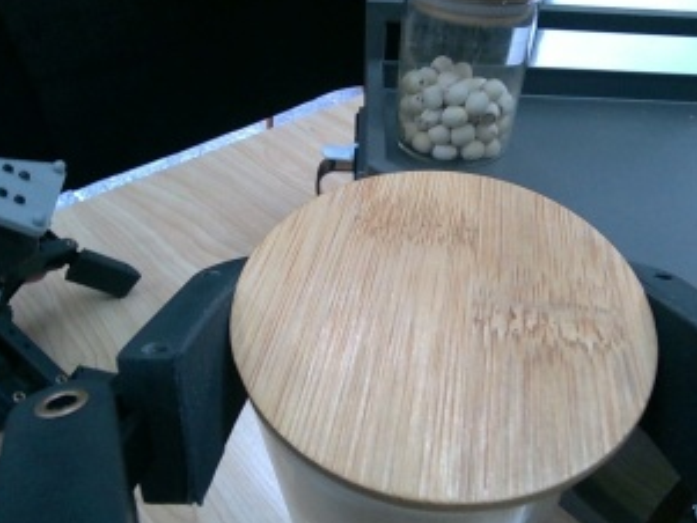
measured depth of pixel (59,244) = 30.8 centimeters.
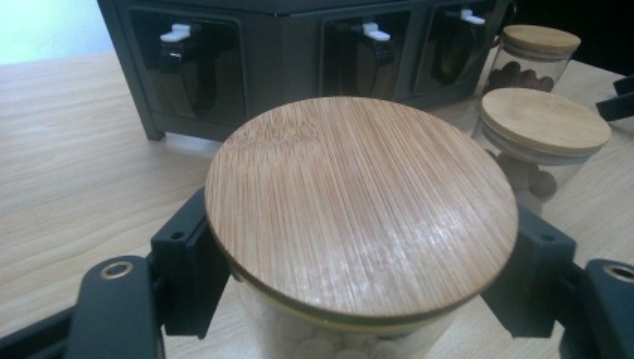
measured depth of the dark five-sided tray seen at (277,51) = 20.1 centimeters.
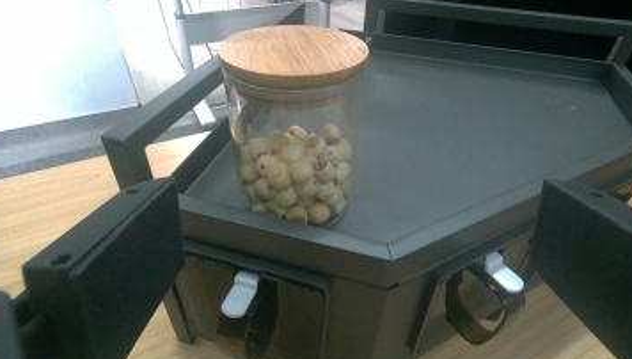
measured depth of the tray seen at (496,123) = 27.7 centimeters.
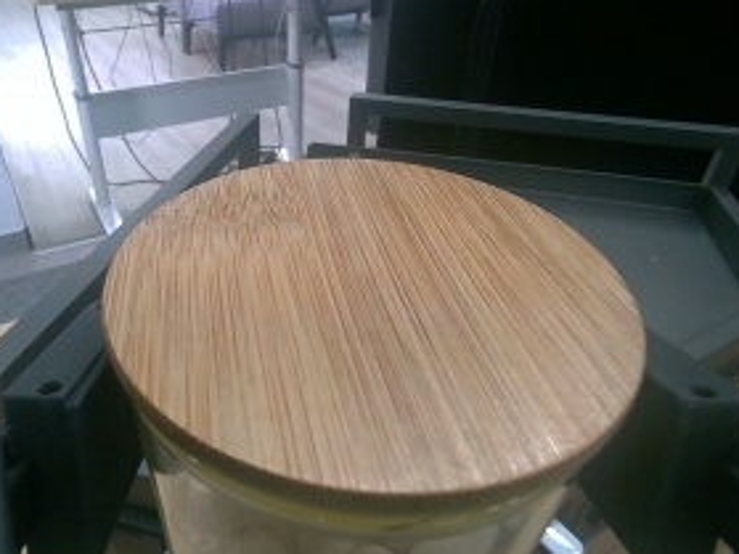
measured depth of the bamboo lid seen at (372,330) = 6.8 centimeters.
